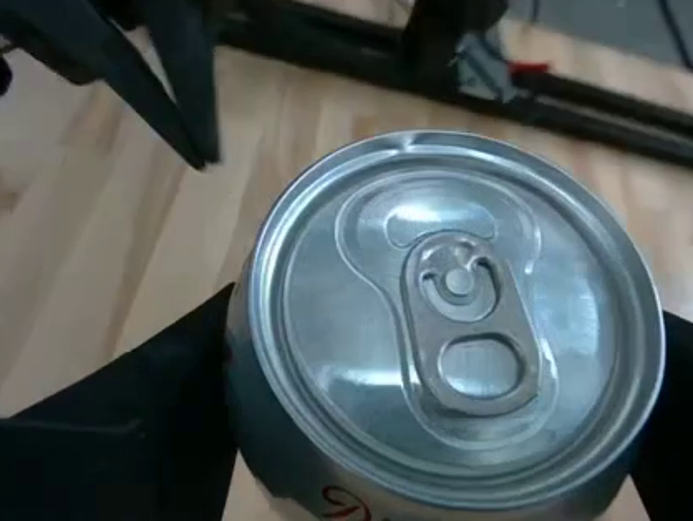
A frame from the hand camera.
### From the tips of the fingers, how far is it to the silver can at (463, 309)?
1.3 in

